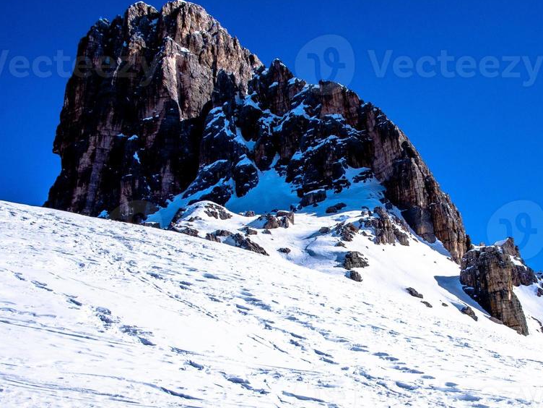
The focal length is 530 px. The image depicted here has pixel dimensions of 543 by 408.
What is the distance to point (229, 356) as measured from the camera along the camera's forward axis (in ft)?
47.6

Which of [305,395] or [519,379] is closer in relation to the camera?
[305,395]

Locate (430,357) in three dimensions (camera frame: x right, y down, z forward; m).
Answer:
(5.12, 4.97, 16.32)

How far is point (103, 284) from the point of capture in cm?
2002

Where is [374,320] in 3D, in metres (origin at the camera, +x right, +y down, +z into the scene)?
(4.17, 4.75, 20.98)

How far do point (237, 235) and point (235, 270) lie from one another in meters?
31.3

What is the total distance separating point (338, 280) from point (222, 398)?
19.0m

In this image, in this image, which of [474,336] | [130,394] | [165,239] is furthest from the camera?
[165,239]

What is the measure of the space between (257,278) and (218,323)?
782 cm

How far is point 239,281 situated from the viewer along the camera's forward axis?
23.9m

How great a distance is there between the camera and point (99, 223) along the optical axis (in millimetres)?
32594

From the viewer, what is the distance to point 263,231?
66.0 meters

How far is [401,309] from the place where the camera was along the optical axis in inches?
983

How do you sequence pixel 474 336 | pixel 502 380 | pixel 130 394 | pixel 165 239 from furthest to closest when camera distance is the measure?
pixel 165 239, pixel 474 336, pixel 502 380, pixel 130 394

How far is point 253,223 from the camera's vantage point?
72.0 metres

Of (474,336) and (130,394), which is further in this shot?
(474,336)

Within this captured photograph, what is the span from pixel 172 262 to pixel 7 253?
6.29 metres

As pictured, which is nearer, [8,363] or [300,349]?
[8,363]

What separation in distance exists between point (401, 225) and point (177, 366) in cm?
6778

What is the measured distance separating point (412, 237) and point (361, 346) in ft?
205

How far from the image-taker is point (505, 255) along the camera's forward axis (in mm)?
62023

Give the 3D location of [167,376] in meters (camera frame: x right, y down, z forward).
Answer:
(-2.29, 3.94, 12.46)

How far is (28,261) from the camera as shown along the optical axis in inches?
851
